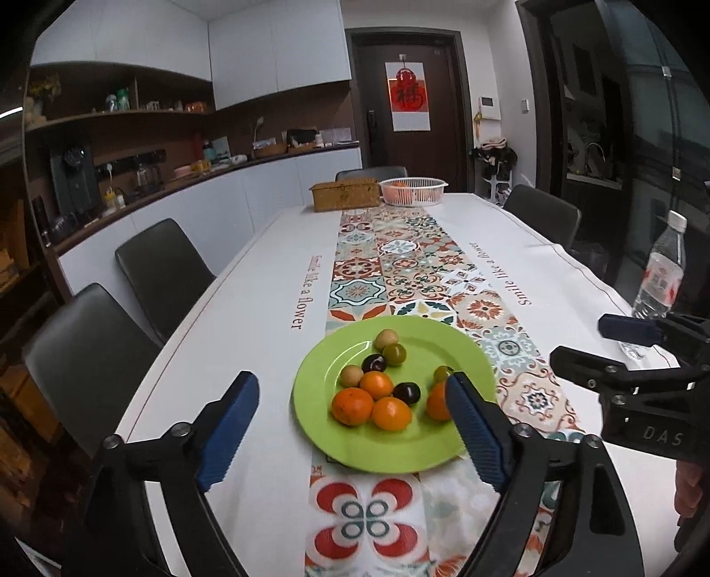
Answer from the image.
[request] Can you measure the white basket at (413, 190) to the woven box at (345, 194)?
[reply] 0.252 m
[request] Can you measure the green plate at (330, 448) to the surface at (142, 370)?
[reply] 0.691 m
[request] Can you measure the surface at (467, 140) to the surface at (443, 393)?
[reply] 2.357 m
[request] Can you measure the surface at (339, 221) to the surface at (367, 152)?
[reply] 1.493 m
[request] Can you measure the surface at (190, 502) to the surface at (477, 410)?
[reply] 0.097 m
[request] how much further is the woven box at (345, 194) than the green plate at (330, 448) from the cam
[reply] 0.744 m
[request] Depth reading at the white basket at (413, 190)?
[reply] 0.886 m
